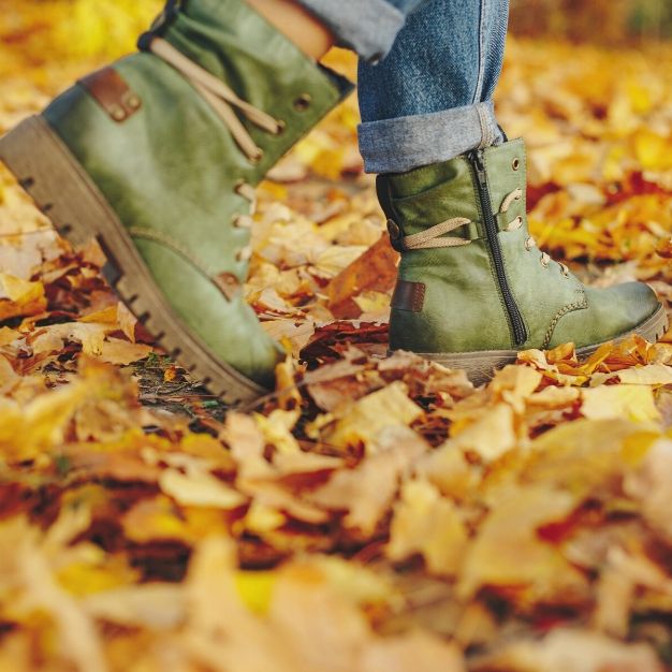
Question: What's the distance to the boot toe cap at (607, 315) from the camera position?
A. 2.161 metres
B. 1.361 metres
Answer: B

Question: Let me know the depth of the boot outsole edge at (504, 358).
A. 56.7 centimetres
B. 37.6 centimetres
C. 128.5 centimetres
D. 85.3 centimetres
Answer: C

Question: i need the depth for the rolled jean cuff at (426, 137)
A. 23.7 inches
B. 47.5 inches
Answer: B

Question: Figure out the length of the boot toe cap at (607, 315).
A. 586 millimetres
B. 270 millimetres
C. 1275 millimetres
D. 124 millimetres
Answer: D

